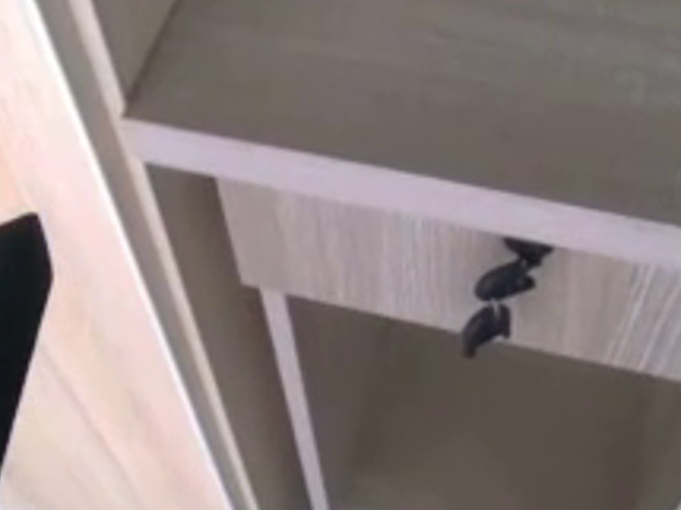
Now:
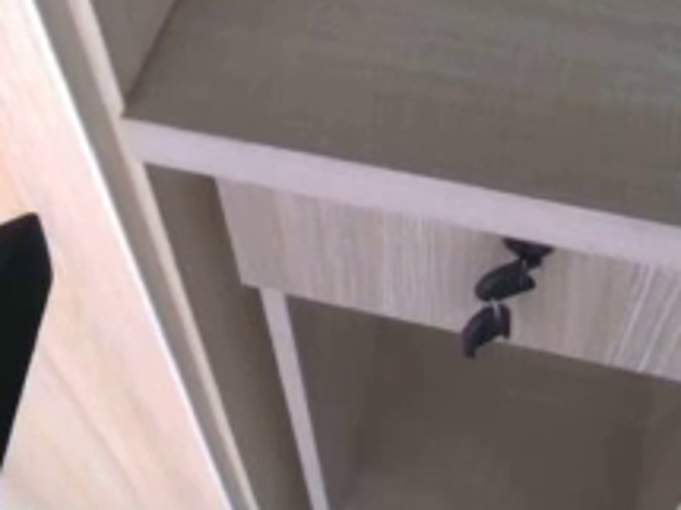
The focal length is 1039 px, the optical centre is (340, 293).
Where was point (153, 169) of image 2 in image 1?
[154, 169]
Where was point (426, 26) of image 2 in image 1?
[426, 27]
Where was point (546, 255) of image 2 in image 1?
[546, 254]
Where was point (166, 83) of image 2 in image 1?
[167, 84]
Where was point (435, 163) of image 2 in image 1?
[435, 162]
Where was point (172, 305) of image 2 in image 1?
[173, 305]
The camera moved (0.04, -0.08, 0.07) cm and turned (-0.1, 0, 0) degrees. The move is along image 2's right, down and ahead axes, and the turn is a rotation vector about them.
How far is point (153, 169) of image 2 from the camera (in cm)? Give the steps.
In image 1: (154, 169)
Lens distortion: small
Corrected for the turn = (154, 169) rotated by (0.1, 0, 0) degrees = (154, 167)
Disparity in y = 167 - 169 = -2 px, too small to triangulate
Estimated depth: about 48.2 cm
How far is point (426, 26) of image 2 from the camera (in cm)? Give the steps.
In image 1: (426, 27)
Lens distortion: small
Corrected for the turn = (426, 27) rotated by (0.1, 0, 0) degrees = (426, 25)
Disparity in y = 25 - 26 = -1 px, too small to triangulate
Estimated depth: about 46.1 cm
